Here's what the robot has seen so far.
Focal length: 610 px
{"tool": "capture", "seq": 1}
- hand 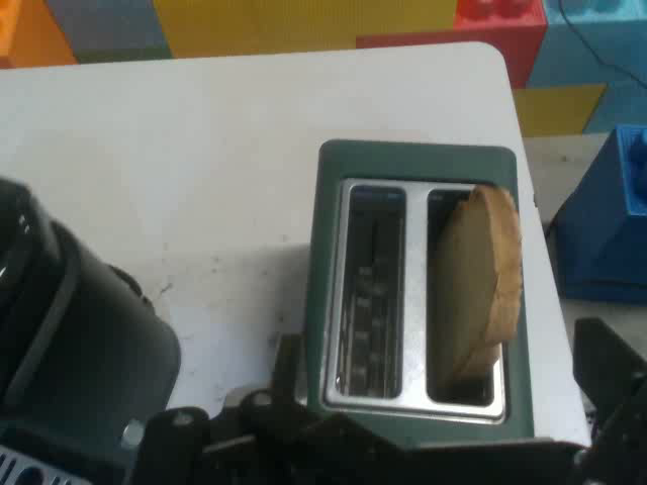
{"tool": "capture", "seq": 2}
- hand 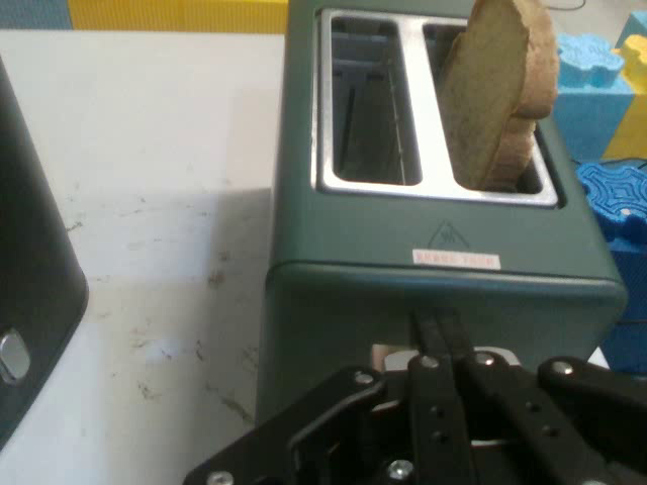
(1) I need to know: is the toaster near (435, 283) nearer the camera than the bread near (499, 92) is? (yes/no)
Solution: yes
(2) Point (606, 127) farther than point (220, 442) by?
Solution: 78.7cm
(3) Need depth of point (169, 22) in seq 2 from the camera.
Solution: 84.7cm
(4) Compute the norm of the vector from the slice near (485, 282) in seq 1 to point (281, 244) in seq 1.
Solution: 25.8cm
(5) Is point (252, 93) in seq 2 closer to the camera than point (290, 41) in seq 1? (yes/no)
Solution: yes
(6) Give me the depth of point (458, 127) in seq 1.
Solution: 59.2cm
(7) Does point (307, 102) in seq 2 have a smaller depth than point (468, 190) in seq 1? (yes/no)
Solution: yes
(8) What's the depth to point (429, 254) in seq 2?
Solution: 20.9cm
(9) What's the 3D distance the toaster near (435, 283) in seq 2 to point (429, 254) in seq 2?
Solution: 1.1cm
